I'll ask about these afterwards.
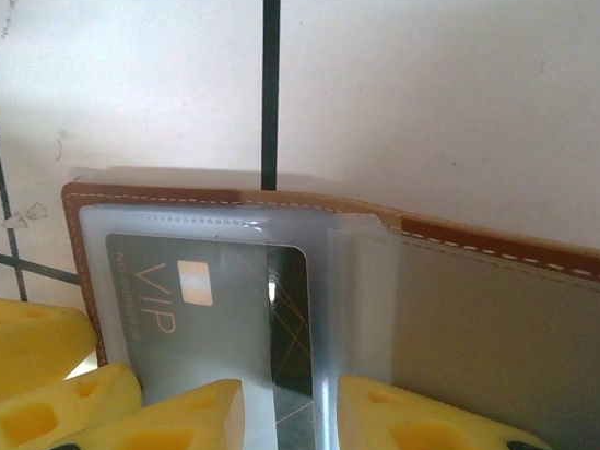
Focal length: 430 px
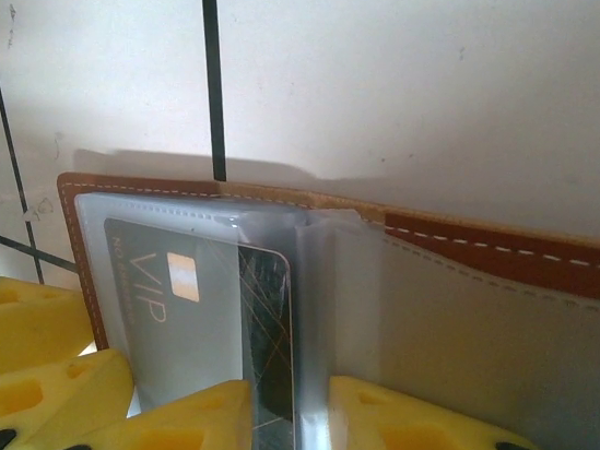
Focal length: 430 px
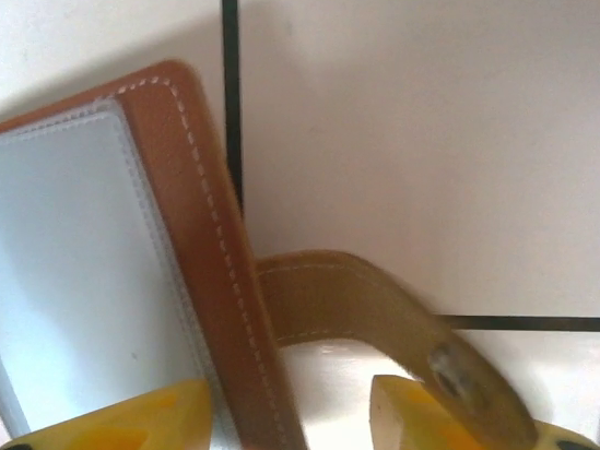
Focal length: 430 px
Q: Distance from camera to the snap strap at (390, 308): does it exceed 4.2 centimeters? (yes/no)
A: Yes
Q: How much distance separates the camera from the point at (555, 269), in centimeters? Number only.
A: 10.9
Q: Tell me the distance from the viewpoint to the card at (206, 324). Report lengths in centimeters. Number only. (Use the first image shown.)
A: 10.8
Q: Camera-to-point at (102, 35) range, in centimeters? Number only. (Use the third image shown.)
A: 9.8
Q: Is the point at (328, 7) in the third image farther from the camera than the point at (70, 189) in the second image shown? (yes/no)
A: No
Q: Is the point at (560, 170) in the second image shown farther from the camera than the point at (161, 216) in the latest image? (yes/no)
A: No
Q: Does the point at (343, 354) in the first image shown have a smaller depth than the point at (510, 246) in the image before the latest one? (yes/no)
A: No
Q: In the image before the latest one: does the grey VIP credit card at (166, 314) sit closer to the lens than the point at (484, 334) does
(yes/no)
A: No
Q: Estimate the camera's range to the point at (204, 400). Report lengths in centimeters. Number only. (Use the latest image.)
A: 8.5
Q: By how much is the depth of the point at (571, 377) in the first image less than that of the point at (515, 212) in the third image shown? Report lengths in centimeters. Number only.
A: 2.7
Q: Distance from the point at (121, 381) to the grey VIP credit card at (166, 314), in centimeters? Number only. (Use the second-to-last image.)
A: 3.1
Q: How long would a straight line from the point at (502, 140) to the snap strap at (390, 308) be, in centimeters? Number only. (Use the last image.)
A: 4.7
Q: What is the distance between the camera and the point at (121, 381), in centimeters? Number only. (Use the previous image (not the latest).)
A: 12.1
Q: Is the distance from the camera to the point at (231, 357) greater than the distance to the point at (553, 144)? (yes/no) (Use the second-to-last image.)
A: Yes
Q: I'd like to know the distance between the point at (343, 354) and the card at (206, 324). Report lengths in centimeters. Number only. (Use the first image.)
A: 3.6
